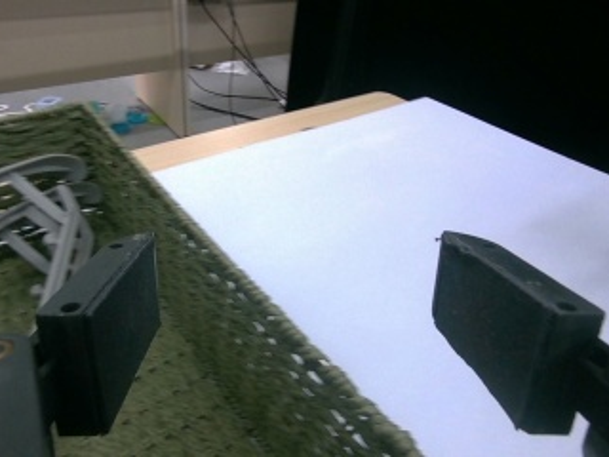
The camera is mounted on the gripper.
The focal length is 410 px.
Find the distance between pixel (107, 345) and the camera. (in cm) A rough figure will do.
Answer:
7 cm
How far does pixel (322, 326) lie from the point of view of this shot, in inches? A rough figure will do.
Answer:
13 in
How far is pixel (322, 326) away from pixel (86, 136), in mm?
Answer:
253 mm
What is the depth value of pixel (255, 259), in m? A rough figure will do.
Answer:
0.38 m
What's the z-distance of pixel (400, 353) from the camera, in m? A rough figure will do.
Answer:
0.32 m
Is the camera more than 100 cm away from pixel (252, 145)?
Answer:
nope
